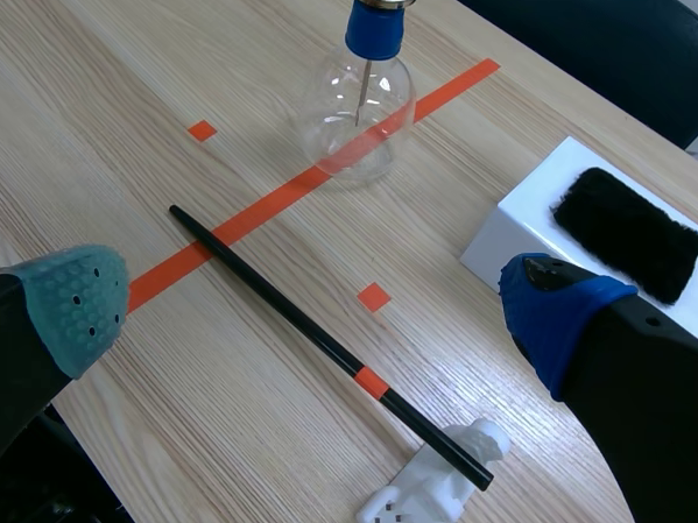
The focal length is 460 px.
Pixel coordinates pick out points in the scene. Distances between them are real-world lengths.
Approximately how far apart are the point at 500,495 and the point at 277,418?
152 mm

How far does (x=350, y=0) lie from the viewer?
0.54 m

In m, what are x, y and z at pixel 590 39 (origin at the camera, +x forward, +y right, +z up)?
(0.546, 0.297, 0.274)

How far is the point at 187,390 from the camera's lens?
298 mm

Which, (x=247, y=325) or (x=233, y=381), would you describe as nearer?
(x=233, y=381)

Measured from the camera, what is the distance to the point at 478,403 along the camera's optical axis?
0.32 m

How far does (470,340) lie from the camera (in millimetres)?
342

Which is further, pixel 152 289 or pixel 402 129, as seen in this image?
pixel 402 129

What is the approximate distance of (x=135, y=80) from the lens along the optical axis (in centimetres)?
42.6

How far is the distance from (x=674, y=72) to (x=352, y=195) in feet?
1.36

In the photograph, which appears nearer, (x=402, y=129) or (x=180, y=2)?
(x=402, y=129)

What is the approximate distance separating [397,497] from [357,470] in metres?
0.03

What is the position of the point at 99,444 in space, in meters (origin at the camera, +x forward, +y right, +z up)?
(0.276, -0.151, -0.111)

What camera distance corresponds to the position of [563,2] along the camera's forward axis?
0.56m

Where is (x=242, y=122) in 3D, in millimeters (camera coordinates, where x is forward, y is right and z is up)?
(419, -98, 128)

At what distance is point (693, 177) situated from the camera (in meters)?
0.47

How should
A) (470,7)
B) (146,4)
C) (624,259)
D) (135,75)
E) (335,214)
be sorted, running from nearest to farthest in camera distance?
(624,259) → (335,214) → (135,75) → (146,4) → (470,7)

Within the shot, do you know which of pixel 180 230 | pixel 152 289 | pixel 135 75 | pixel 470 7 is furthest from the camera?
pixel 470 7

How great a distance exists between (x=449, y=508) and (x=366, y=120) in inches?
10.55

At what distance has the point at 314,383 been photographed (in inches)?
12.24

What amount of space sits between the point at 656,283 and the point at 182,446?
31.7 cm

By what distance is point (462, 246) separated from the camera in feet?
1.26

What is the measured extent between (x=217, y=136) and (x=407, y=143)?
0.18m
